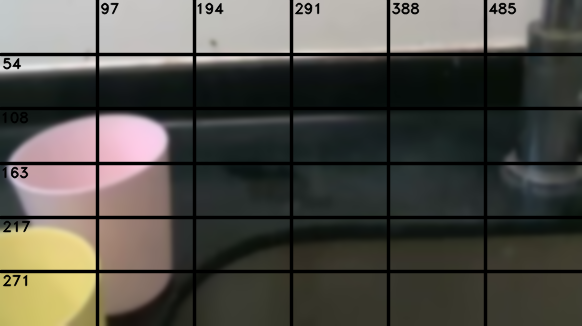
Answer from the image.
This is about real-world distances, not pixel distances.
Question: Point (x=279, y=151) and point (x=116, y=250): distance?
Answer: 17.1 cm

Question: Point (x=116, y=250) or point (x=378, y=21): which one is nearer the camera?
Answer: point (x=116, y=250)

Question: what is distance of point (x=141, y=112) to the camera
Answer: 50.8 cm

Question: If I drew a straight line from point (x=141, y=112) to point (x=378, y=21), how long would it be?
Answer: 19.1 cm

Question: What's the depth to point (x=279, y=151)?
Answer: 46.0 cm

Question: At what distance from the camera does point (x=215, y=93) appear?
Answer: 50.0 cm

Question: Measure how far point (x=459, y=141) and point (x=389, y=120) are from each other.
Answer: 5.6 cm

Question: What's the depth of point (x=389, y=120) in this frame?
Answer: 49.3 cm

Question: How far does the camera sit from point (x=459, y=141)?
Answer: 46.2 cm

